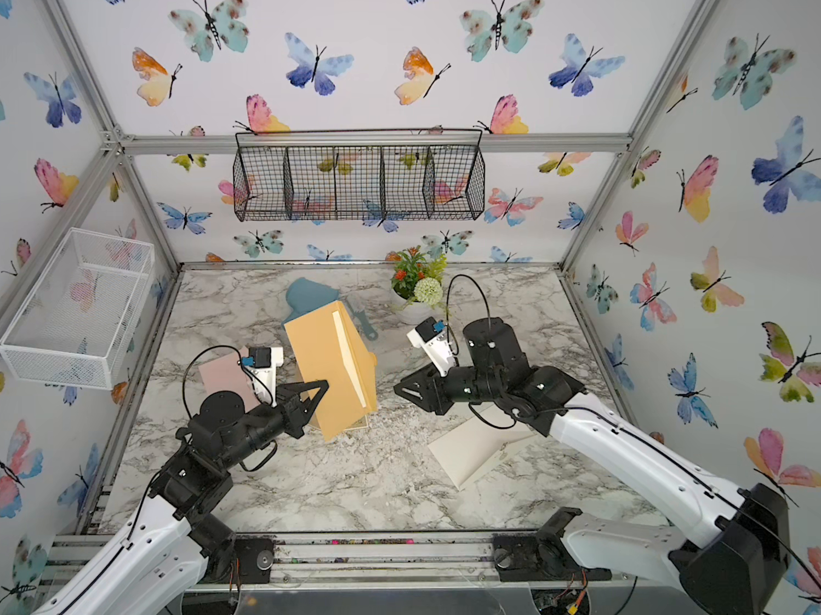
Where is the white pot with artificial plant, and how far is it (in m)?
(417, 291), 0.966 m
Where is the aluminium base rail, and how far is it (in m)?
(317, 561), 0.767 m
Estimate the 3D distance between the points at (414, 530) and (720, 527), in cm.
49.8
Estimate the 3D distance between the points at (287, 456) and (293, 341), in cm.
34.3
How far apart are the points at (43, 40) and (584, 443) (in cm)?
110.9
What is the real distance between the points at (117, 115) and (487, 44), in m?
0.81
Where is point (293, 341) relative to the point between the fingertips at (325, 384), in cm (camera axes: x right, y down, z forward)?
-5.0, -7.7, -4.1
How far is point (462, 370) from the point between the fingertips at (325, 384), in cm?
22.8
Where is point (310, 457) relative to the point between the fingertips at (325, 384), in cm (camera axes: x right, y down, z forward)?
-4.3, 18.9, 17.4
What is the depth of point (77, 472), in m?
0.85
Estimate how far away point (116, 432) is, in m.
0.96
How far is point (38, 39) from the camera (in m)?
0.77
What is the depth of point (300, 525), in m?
0.80
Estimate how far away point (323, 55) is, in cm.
83.9
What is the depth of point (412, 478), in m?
0.85
